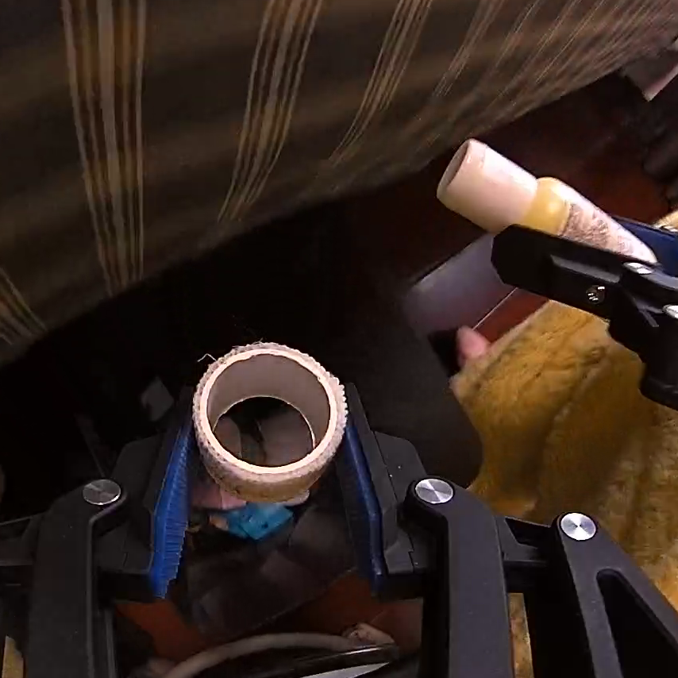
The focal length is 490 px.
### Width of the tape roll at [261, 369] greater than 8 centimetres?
Nope

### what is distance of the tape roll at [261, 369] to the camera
11.3 centimetres

